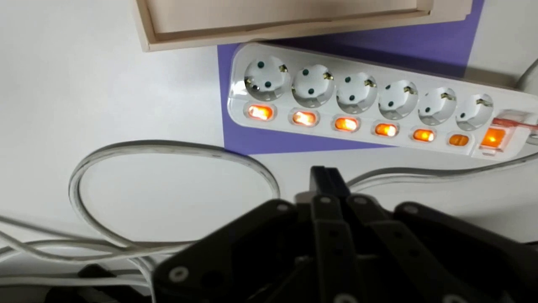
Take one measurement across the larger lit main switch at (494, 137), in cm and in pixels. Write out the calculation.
Real size ~ 2.2 cm
Endpoints: (489, 148), (498, 129)
Apparent size = sqrt((498 - 489)**2 + (148 - 129)**2) = 21 px
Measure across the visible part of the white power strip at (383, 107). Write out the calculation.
Real size ~ 7.4 cm
Endpoints: (378, 144), (389, 68)
Apparent size = sqrt((389 - 378)**2 + (144 - 68)**2) = 77 px
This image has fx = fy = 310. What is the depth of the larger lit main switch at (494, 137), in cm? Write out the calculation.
Depth = focal length * real size / apparent size = 310 * 2.2 / 21 = 32.5 cm
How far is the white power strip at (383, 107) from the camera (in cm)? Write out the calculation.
Depth = focal length * real size / apparent size = 310 * 7.4 / 77 = 29.8 cm
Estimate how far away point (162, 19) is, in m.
0.267
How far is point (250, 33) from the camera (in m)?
0.263
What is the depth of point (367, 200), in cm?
12.8
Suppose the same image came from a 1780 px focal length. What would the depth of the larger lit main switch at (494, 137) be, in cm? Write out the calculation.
Depth = focal length * real size / apparent size = 1780 * 2.2 / 21 = 186.5 cm
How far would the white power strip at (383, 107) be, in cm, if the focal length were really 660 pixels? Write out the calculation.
Depth = focal length * real size / apparent size = 660 * 7.4 / 77 = 63.4 cm
